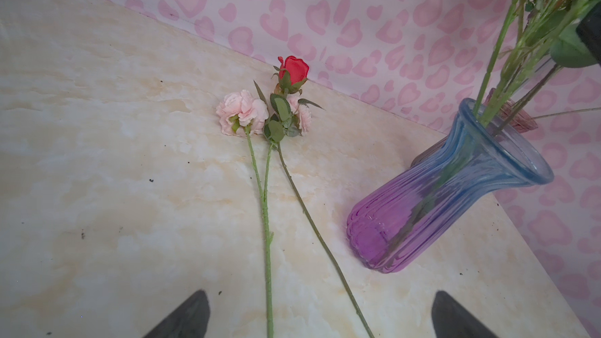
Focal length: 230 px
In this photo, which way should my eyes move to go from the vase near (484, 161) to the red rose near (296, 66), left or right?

Left

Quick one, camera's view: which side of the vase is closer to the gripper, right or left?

Left

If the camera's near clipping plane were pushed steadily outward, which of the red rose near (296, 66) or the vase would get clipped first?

The vase

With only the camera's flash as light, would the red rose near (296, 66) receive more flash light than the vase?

No

